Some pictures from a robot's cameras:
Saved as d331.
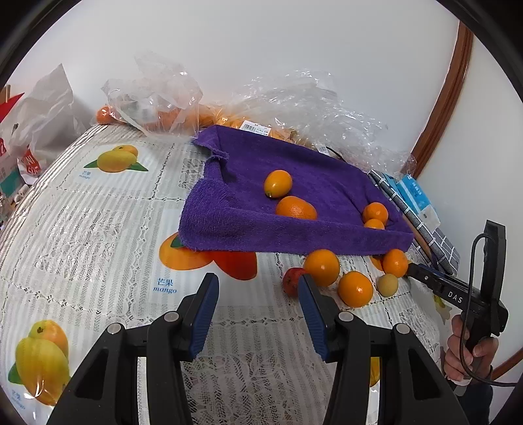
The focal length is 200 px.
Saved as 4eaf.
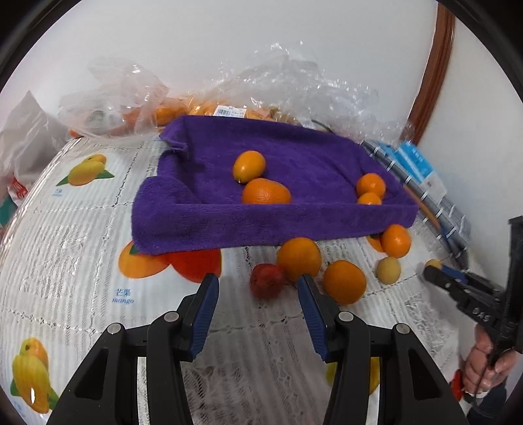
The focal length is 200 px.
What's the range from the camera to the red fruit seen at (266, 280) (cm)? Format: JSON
{"answer_cm": 12.7}

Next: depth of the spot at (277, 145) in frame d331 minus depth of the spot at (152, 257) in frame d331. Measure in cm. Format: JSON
{"answer_cm": 18.8}

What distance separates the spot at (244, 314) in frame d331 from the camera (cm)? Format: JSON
{"answer_cm": 13.4}

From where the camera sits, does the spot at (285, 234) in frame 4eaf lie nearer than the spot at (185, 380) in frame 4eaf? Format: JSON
{"answer": false}

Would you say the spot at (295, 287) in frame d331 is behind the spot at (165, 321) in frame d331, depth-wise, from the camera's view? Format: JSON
{"answer": true}

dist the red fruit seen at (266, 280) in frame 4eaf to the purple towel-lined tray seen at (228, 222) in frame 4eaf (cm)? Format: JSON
{"answer_cm": 4.9}

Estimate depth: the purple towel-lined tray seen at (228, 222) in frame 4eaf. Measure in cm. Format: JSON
{"answer_cm": 14.2}

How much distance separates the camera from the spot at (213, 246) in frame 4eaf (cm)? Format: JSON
{"answer_cm": 15.2}

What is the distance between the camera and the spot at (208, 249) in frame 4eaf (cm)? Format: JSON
{"answer_cm": 15.3}

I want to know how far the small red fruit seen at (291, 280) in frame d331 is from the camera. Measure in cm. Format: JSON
{"answer_cm": 15.2}

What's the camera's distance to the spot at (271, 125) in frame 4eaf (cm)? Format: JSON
{"answer_cm": 30.0}

